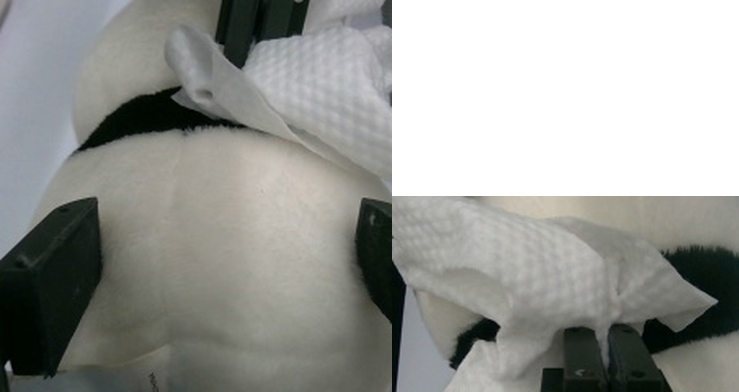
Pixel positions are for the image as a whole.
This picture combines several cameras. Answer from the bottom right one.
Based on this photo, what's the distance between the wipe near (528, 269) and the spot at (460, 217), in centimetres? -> 2.4
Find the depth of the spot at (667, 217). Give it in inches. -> 5.4
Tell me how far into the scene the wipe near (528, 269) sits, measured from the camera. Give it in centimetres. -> 9.1
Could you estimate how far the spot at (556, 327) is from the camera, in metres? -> 0.101
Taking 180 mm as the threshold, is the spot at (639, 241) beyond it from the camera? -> No.
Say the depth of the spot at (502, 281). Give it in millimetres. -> 91
